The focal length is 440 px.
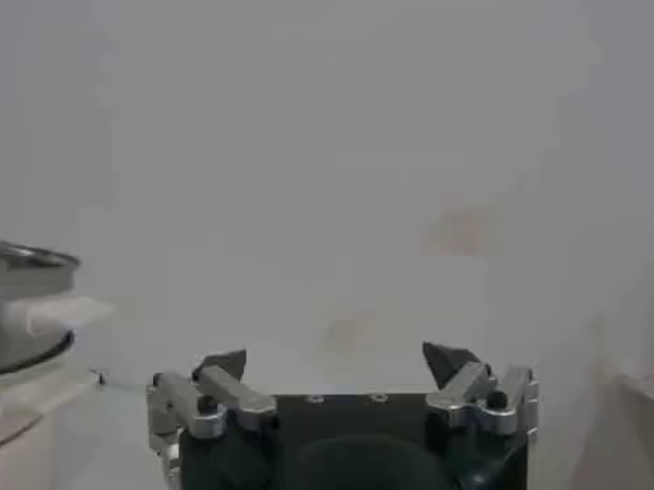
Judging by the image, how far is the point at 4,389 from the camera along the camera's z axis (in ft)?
0.966

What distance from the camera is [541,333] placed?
2.089ft

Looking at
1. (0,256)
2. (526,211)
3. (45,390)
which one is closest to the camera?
(45,390)

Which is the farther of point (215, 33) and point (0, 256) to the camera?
point (215, 33)

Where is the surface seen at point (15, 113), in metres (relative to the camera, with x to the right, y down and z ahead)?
(-0.505, -0.212, 0.686)

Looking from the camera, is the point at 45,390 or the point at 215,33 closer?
the point at 45,390

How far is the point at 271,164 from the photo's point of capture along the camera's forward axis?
65.9 centimetres

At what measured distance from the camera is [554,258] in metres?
0.637

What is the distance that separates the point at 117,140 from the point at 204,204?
0.570ft

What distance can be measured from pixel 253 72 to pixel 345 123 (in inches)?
6.37

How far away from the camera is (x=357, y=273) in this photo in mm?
652

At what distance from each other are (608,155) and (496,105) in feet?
0.574

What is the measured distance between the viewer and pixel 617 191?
632 millimetres

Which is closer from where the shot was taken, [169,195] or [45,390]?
[45,390]

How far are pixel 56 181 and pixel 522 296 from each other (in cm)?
74.2

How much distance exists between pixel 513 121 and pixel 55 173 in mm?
712

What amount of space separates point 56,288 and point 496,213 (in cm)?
56.0

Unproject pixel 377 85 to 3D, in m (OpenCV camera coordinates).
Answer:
(0.075, -0.237, 0.653)

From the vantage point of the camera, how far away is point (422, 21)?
0.650 meters

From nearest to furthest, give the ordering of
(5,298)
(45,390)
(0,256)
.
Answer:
(5,298)
(45,390)
(0,256)

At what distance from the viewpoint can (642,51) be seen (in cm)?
63.2

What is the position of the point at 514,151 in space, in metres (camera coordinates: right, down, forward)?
(0.274, -0.137, 0.641)

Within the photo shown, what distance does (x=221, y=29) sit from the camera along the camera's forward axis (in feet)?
2.190
